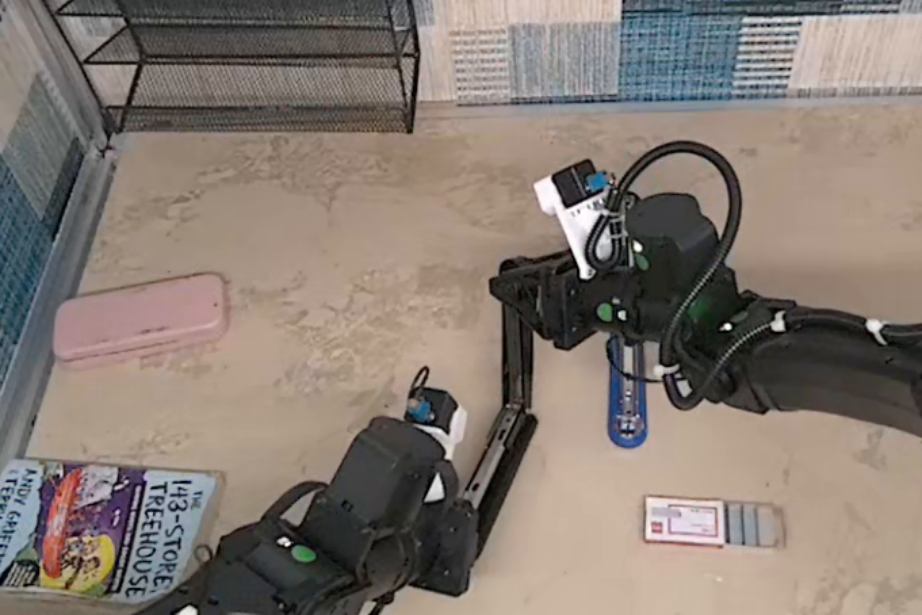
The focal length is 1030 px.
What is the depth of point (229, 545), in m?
0.617
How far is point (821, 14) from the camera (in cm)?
120.1
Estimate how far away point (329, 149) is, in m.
1.206
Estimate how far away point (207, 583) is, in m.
0.579
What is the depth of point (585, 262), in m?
0.840
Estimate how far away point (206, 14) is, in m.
1.169
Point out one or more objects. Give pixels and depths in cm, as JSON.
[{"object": "pink pencil case", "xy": [187, 309], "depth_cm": 103.0}]
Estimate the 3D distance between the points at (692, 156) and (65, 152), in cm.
79.5
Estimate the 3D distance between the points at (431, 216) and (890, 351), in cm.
63.4
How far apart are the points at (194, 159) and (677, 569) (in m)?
0.714
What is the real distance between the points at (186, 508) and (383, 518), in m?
0.305
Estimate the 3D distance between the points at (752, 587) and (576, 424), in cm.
21.2
